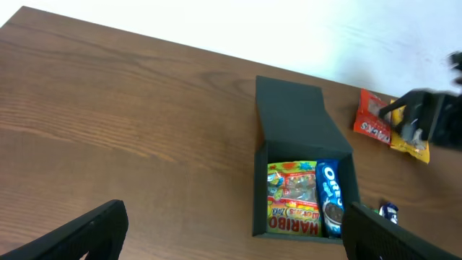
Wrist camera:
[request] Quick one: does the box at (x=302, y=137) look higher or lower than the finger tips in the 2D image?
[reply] Higher
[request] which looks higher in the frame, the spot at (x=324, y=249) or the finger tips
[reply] The finger tips
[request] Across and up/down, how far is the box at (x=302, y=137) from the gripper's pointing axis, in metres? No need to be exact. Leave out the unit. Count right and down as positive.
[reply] 0.15, 0.17
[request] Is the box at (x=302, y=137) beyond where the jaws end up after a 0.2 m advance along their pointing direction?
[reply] Yep
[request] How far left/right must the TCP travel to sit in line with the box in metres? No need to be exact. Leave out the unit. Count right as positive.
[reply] 0.15
